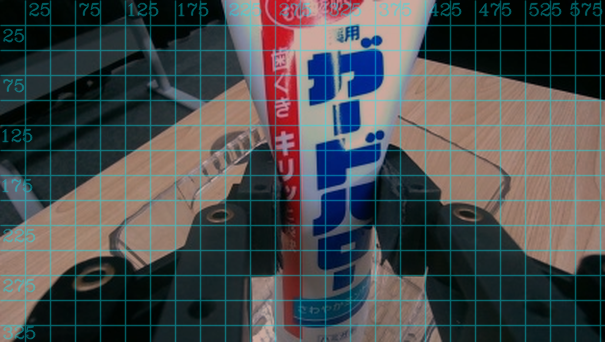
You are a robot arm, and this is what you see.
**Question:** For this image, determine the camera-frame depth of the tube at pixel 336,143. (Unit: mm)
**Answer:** 84 millimetres.

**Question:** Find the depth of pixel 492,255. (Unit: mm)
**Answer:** 61 millimetres.

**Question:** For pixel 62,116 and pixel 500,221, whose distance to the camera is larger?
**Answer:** Pixel 62,116.

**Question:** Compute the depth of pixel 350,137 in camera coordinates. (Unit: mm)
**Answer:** 84 millimetres.

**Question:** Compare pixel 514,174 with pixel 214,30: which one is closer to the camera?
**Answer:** Pixel 514,174.

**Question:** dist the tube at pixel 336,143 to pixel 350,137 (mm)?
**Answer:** 4 millimetres.

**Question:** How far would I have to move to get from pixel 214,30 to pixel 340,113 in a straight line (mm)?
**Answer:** 2316 millimetres.

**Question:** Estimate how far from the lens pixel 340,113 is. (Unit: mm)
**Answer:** 81 millimetres.

